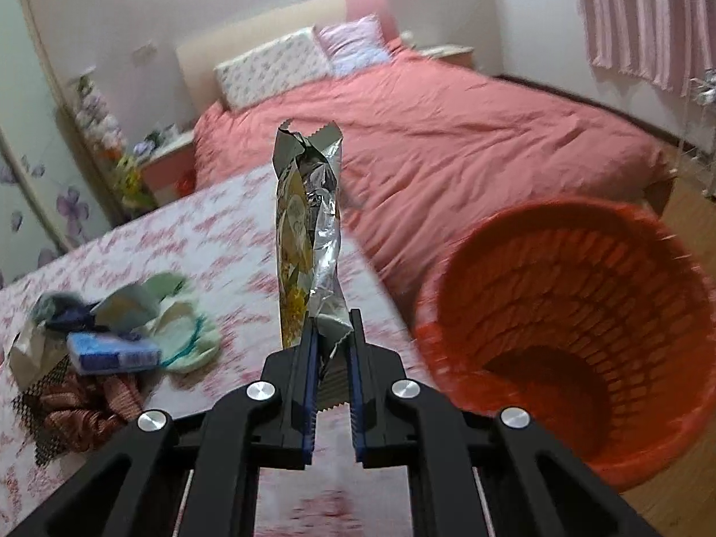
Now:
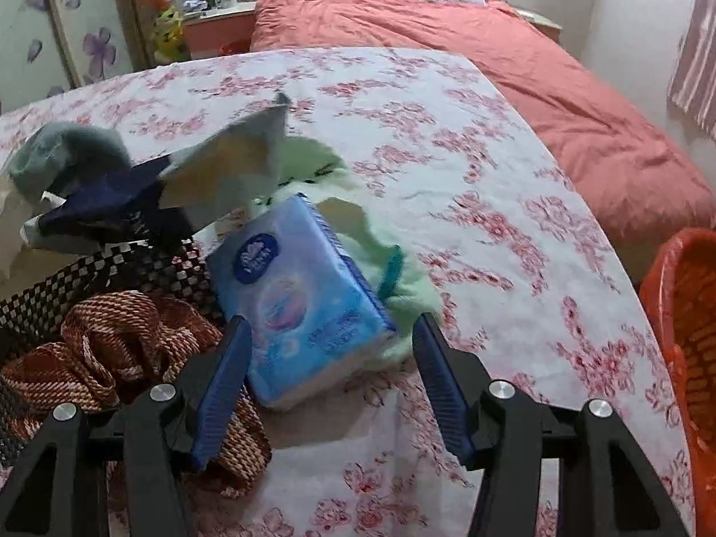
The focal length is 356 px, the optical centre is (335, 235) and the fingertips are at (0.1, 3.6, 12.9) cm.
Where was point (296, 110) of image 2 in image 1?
[178, 249]
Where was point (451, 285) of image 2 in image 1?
[235, 328]
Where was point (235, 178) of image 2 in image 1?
[129, 311]
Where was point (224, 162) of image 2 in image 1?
[120, 306]
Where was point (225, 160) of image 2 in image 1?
[120, 305]
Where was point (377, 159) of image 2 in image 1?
[212, 269]
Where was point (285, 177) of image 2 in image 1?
[161, 296]
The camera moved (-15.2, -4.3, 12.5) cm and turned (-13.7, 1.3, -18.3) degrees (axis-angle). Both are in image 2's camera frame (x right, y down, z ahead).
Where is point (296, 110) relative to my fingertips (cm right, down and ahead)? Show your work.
Match in image 1: (178, 249)
Lens distortion: too large to triangulate
Depth ≈ 26.0 cm
Right of the camera ≈ -2.9 cm
Down from the camera ≈ -9.6 cm
Offset = (right, down, depth) − fingertips = (-2.9, -9.6, 26.0) − (0.1, 3.6, 12.9) = (-3.0, -13.2, 13.1) cm
Would the fingertips close on that exact spot? no
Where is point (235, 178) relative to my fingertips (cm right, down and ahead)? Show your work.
Match in image 1: (129, 311)
Lens distortion: too large to triangulate
Depth ≈ 14.7 cm
Right of the camera ≈ -4.3 cm
Down from the camera ≈ -2.4 cm
Offset = (right, down, depth) − fingertips = (-4.3, -2.4, 14.7) − (0.1, 3.6, 12.9) = (-4.4, -6.0, 1.8) cm
Would the fingertips close on that exact spot? no
